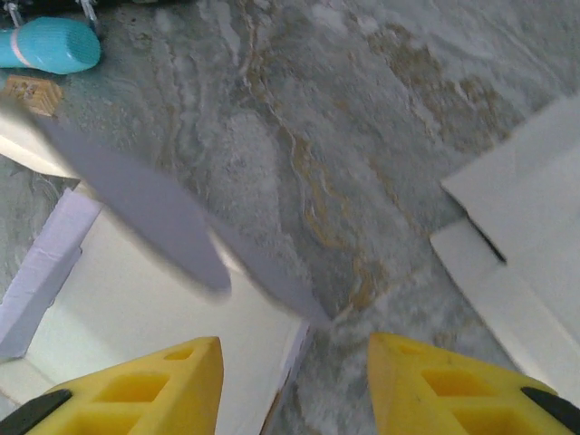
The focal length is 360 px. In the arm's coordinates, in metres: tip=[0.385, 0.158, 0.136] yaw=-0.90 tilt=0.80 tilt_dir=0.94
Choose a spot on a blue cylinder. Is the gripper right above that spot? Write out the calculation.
Blue cylinder: pixel (57, 45)
Going straight down, the gripper lands at: (350, 341)
Offset right in the picture ≈ -0.219 m
Offset up in the picture ≈ 0.236 m
Picture right, in the arm's axes = (cos(yaw), sin(yaw)) = (cos(-0.90), sin(-0.90)) = (0.622, -0.783)
Picture up, in the arm's axes = (-sin(yaw), cos(yaw)) = (0.783, 0.622)
Move = offset right × picture right + offset up × picture up = -0.219 × (0.622, -0.783) + 0.236 × (0.783, 0.622) = (0.049, 0.318) m
New position = tip + move = (0.385, 0.158) + (0.049, 0.318) = (0.434, 0.476) m
Distance to move = √(0.049² + 0.318²) = 0.322 m
Lined up (within 0.02 m)? 0.322 ≥ 0.02, so no
